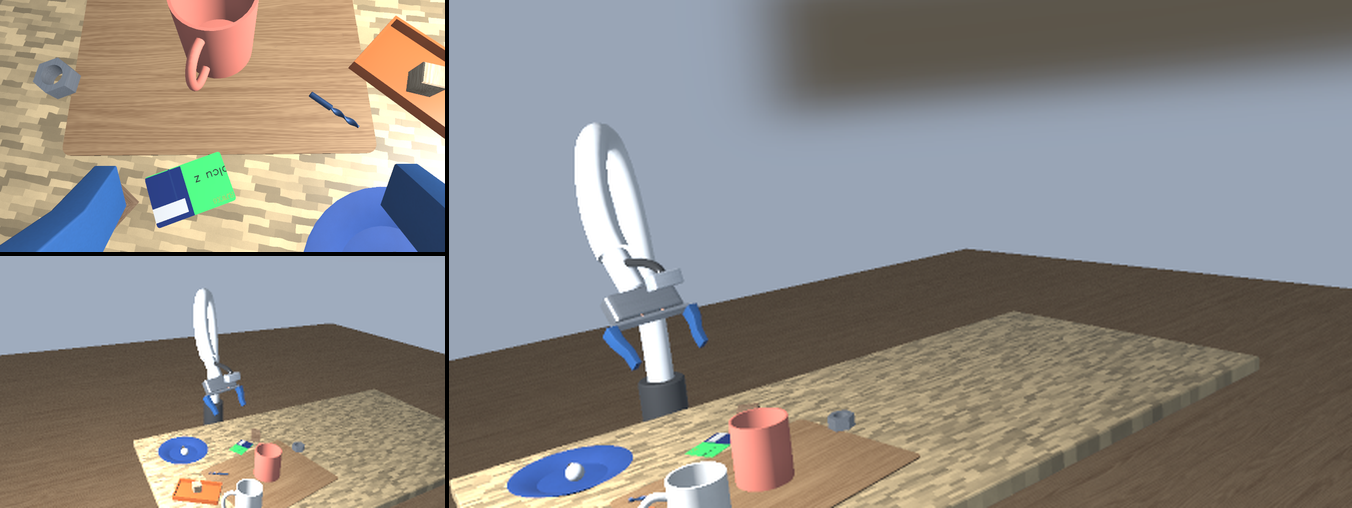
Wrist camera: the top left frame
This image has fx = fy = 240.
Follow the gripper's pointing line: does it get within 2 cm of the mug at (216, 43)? no
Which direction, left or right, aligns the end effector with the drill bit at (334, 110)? right
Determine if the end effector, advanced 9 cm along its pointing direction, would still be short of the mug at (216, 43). yes
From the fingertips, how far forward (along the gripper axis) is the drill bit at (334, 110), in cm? 17.3 cm ahead.
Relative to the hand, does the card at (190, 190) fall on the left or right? Pretty sure it's left.
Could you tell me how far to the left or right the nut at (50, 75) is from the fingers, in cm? Something like 22.0 cm to the left.
